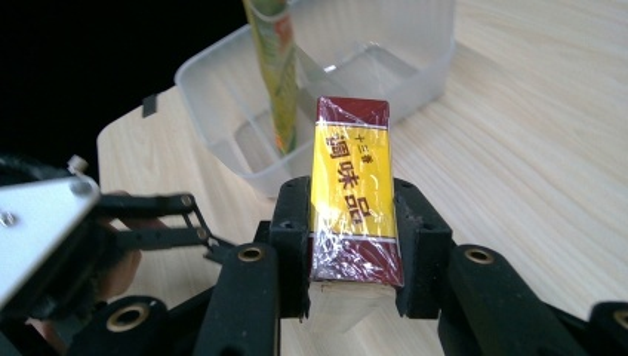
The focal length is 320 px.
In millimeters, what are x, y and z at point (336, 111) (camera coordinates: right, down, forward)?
(7, -21, 101)

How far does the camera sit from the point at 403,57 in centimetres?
36.6

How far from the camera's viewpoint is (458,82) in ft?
1.066

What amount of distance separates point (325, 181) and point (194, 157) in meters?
0.322

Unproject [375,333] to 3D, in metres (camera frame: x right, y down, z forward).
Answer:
(0.042, 0.105, 0.218)

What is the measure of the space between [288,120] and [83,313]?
0.186 meters

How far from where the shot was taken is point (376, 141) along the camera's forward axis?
3.71 inches

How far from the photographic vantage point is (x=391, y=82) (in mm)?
352

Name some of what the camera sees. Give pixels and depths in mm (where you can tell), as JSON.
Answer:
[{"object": "yellow spouted pouch", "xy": [274, 70], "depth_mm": 229}, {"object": "clear plastic tub", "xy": [415, 57]}]

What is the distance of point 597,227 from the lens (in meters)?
0.215

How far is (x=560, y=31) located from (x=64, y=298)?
1.502ft

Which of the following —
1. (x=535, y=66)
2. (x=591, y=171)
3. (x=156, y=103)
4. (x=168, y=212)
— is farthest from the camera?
(x=156, y=103)

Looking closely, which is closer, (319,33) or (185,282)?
(185,282)

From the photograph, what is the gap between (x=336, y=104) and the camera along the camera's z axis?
0.341 feet

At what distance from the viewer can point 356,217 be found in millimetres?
82

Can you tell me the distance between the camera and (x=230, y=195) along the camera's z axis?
0.327 m

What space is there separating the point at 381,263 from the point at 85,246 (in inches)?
6.33

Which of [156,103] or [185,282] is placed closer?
[185,282]
